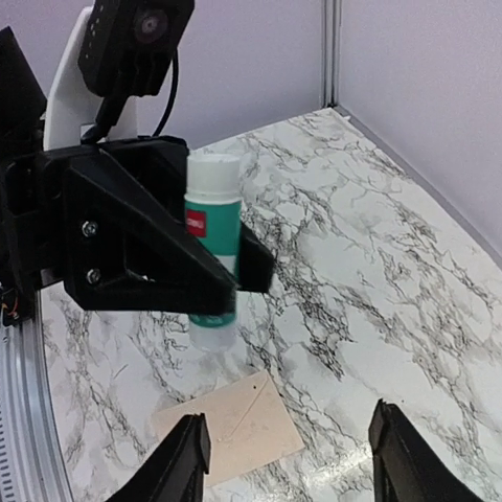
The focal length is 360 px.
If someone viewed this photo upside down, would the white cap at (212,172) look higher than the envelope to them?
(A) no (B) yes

(A)

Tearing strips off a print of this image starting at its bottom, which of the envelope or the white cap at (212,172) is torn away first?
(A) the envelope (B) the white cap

(A)

